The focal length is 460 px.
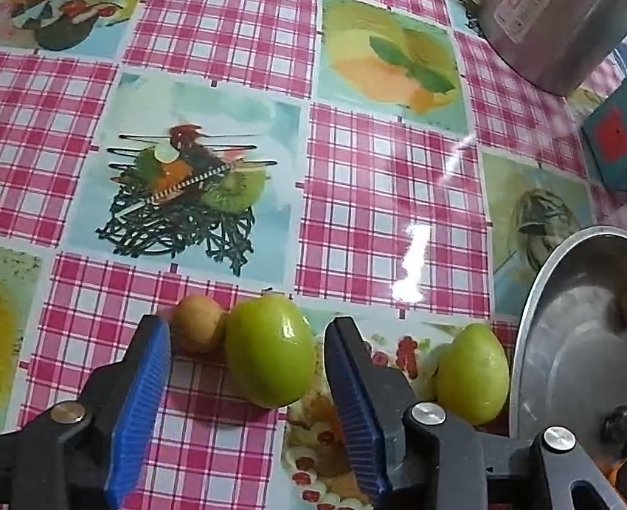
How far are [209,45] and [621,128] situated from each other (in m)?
0.332

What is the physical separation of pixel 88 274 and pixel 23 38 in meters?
0.177

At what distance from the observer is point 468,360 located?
8.42 inches

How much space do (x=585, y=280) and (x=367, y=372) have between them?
0.268 metres

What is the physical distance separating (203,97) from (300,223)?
0.098 meters

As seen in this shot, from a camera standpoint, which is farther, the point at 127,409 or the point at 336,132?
the point at 336,132

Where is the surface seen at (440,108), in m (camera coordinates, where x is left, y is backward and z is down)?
(-0.093, -0.304, -0.102)

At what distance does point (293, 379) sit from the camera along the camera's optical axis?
0.187m

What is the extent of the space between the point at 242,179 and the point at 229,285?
6.1cm

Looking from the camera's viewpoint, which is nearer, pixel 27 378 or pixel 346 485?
pixel 27 378

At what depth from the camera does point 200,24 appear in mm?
271

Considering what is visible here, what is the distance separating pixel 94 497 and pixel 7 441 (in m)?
0.021

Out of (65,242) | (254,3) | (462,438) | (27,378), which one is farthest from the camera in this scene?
(254,3)

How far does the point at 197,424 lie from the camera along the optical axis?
0.198 m

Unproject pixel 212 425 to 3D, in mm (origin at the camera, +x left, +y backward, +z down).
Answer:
(45, -200, 81)

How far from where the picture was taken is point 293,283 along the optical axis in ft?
0.766

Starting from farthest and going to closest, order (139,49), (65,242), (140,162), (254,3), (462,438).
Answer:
(254,3), (139,49), (140,162), (65,242), (462,438)

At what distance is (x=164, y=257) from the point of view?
219 mm

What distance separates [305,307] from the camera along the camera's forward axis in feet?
0.758

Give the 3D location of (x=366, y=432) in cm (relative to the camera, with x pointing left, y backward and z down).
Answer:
(-1.1, -8.1, 3.4)

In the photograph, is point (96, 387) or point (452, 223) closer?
point (96, 387)

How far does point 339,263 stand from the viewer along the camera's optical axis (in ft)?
0.802

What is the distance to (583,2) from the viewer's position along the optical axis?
0.271 m
